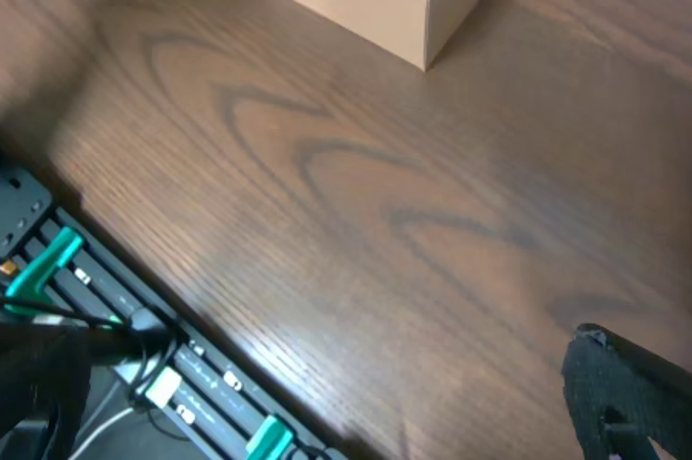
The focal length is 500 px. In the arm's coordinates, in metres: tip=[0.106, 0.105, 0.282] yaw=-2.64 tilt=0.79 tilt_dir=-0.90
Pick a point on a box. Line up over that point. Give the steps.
Box: at (404, 17)
Spot straight below the gripper: (388, 363)
Gap right in the image ≈ 0.026 m
Gap up in the image ≈ 0.259 m
Image right, in the arm's axes = (cos(yaw), sin(yaw)) = (cos(-2.64), sin(-2.64)) = (-0.877, -0.481)
Image up, in the arm's axes = (-sin(yaw), cos(yaw)) = (0.481, -0.877)
Move = gap right × image right + gap up × image up = 0.026 × (-0.877, -0.481) + 0.259 × (0.481, -0.877) = (0.102, -0.240) m
Goal = tip + move = (0.106, 0.105) + (0.102, -0.240) = (0.208, -0.135) m
Length of the move = √(0.102² + (-0.240)²) = 0.261 m
Lined up before the move (within 0.02 m)? 0.261 ≥ 0.02, so no
